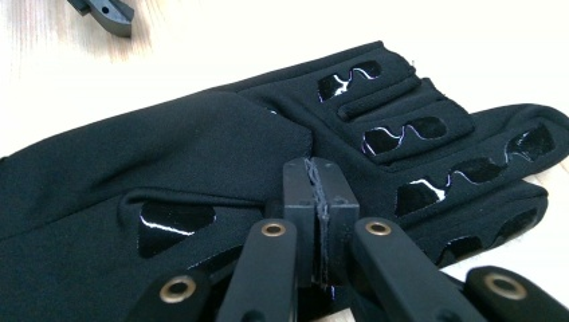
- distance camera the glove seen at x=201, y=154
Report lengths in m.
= 0.114
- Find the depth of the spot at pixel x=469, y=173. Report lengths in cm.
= 10.5
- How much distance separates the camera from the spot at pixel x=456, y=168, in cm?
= 10.6
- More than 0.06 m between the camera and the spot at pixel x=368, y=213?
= yes
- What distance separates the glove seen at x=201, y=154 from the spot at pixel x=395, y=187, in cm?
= 7.4
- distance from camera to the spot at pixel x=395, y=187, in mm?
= 104
